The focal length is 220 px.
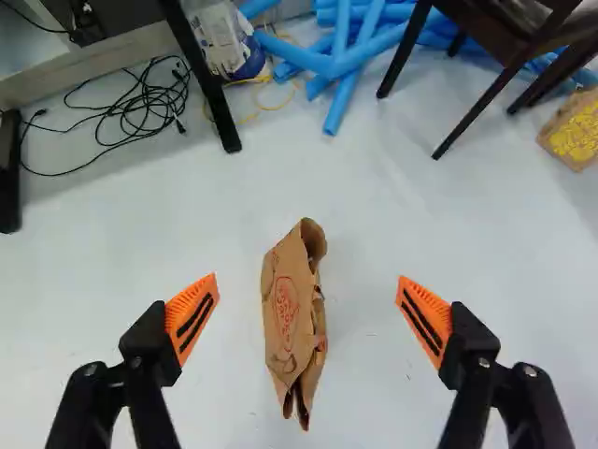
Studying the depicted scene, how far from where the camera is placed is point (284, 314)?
0.593 metres

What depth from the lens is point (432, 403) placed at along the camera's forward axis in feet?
2.194

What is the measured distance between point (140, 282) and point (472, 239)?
1190 mm

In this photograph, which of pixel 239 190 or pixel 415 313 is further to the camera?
pixel 239 190

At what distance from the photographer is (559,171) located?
890 mm

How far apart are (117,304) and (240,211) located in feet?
1.689

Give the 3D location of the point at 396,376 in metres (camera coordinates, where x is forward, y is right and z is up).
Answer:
(0.688, 0.275, -0.447)

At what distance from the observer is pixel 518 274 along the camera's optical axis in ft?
2.563

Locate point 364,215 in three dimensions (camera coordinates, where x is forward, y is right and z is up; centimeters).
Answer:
(82.7, 21.0, 6.6)

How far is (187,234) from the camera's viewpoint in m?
0.803

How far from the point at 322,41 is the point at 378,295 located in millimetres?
1085

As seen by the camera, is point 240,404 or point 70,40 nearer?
point 240,404

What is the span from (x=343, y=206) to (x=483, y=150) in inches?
25.40

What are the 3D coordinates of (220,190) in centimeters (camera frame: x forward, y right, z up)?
(84.9, -33.8, 16.4)

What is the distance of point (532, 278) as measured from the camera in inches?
30.67

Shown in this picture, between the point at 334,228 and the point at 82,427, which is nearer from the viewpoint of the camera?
the point at 82,427

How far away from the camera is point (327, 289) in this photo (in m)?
0.758

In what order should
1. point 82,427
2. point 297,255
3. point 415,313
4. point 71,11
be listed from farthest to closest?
point 71,11 > point 297,255 > point 415,313 > point 82,427

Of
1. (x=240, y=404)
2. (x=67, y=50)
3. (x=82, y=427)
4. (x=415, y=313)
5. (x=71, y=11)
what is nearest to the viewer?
(x=82, y=427)

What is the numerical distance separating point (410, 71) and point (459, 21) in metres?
0.455

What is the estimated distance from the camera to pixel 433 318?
0.131 meters

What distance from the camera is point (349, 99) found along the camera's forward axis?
3.143 feet

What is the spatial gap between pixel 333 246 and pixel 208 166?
1.894 ft
